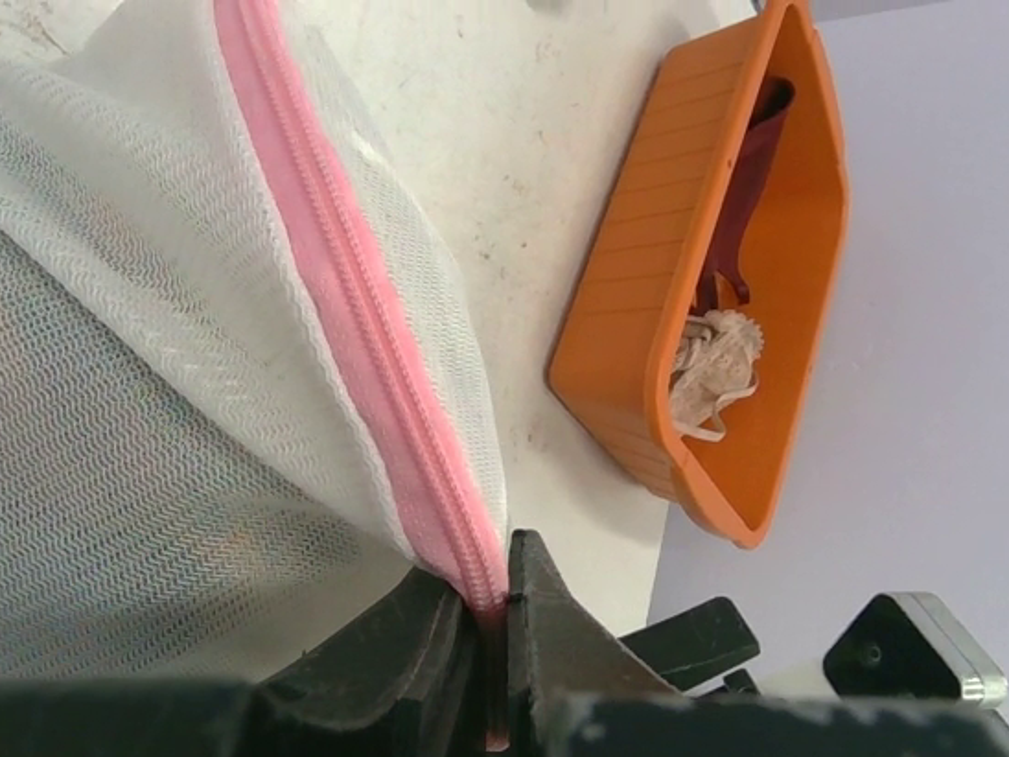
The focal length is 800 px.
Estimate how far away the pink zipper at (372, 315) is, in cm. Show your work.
Actual size ≈ 1.1 cm
Edge pixels: (324, 335), (401, 303)
Size in pixels = √((401 - 324)² + (335 - 303)²) = 83 px
Distance = focal length · actual size / size in pixels = 800 · 1.1 / 83 = 10.6 cm
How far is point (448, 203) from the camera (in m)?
0.461
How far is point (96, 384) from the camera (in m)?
0.118
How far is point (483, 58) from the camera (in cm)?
46.9
